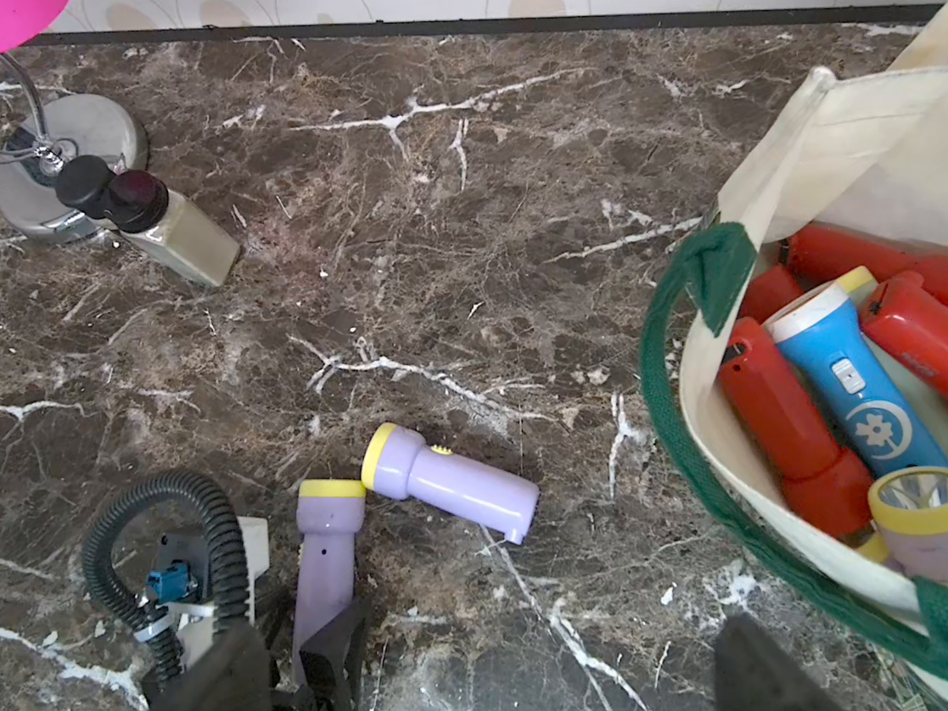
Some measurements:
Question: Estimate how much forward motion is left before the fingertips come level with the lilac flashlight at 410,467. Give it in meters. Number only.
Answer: 0.245

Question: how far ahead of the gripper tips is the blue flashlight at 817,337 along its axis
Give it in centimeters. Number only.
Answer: 22.3

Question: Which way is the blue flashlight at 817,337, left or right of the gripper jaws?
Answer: right

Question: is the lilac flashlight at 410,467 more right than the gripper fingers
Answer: No

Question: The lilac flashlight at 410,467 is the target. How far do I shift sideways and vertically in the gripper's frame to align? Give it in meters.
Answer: left: 0.056, down: 0.164

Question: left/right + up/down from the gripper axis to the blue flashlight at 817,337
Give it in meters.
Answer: right: 0.182, down: 0.059

